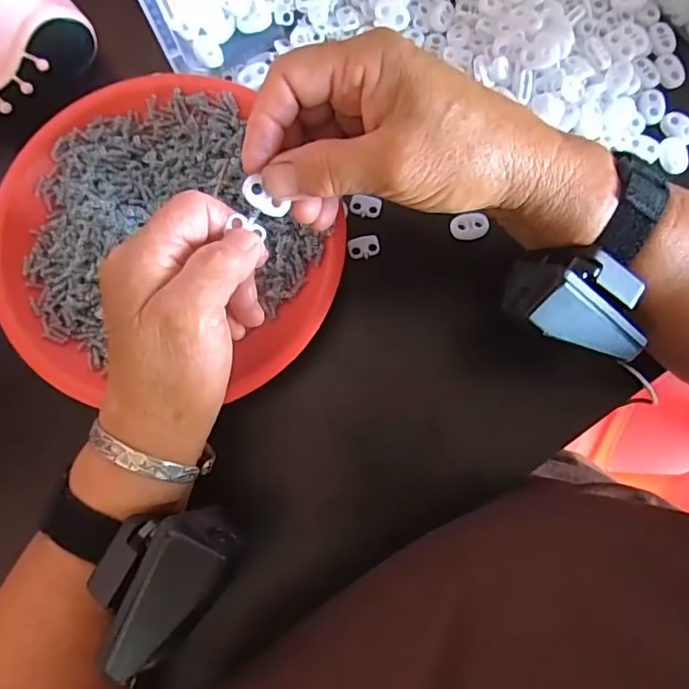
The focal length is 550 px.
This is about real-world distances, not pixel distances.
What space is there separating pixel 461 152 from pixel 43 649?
0.860 feet

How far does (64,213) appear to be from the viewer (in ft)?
1.071

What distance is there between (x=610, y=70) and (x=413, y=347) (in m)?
0.209

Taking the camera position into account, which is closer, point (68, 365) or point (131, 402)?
point (131, 402)

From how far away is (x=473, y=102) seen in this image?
0.219m

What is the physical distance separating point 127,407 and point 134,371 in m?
0.017

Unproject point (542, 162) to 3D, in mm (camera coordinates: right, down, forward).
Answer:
(82, -76, 229)

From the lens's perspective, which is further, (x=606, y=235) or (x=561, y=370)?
(x=561, y=370)

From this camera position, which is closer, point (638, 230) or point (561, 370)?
point (638, 230)

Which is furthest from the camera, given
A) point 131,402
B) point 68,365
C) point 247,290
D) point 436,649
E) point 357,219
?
point 357,219

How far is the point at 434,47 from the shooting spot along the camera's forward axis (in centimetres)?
35.1

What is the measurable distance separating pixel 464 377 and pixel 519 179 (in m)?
0.139

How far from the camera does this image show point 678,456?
38.02 inches

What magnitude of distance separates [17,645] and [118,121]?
0.275 m

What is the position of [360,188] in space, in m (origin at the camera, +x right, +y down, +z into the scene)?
(0.007, -0.065, 0.230)

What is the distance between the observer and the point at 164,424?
0.224 m

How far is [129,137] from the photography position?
1.082ft

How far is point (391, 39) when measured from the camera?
0.711ft

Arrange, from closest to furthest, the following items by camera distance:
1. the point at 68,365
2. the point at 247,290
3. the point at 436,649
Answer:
the point at 436,649 → the point at 247,290 → the point at 68,365

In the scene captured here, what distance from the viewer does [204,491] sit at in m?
0.322

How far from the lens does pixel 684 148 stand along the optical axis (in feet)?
1.095

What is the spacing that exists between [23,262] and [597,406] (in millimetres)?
337

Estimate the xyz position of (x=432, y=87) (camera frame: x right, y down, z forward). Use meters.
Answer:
(0.034, -0.100, 0.215)
